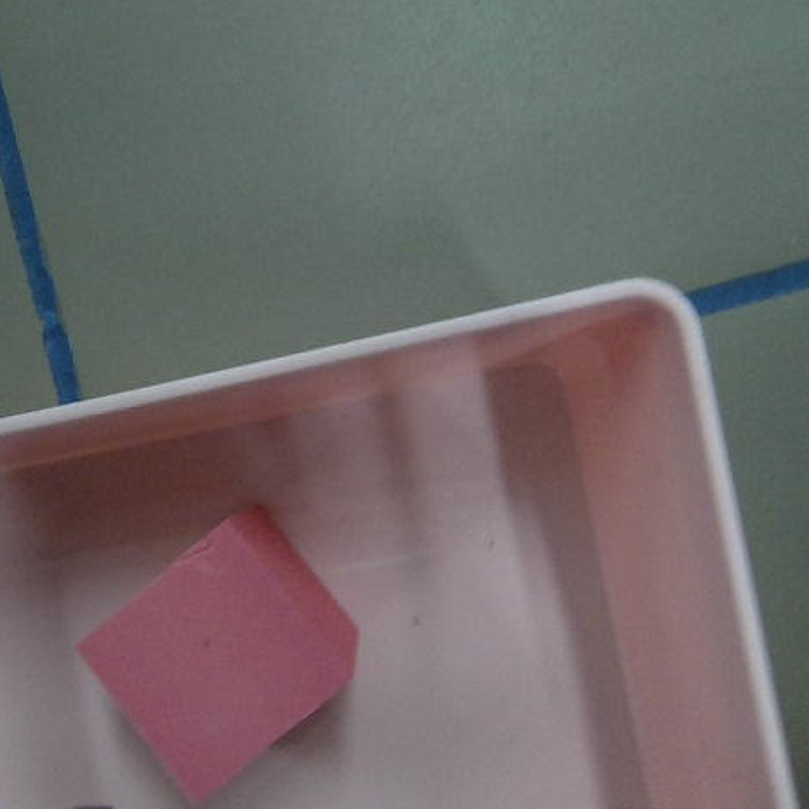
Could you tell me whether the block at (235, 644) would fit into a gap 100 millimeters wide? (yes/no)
yes
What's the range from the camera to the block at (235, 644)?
Around 24.7 centimeters.
